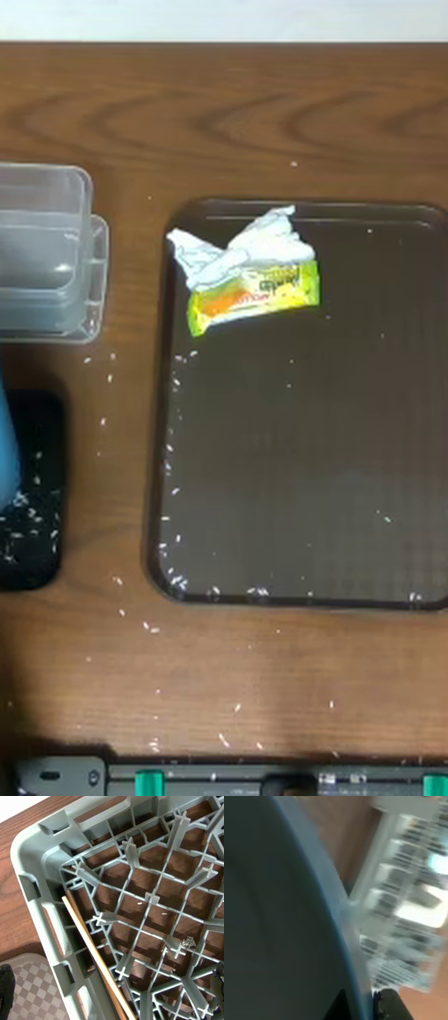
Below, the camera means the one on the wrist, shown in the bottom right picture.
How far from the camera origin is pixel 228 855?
113 millimetres

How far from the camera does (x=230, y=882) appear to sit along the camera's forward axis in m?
0.117

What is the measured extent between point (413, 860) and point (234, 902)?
0.485 metres

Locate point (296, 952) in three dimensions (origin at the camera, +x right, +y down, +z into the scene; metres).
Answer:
(-0.010, 0.012, 0.113)

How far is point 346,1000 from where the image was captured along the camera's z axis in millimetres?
82

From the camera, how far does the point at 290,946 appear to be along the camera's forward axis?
114 millimetres

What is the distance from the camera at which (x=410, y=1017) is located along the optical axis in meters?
0.077

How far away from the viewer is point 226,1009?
0.131 meters

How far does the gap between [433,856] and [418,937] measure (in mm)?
246

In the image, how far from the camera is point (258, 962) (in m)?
0.122

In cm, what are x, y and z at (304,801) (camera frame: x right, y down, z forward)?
(-3.6, -12.3, 45.8)

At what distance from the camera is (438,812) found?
573 millimetres

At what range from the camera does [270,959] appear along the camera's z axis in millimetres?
120

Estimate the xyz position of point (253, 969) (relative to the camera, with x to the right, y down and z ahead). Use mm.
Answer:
(-24, 18, 123)

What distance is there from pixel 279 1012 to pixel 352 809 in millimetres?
477
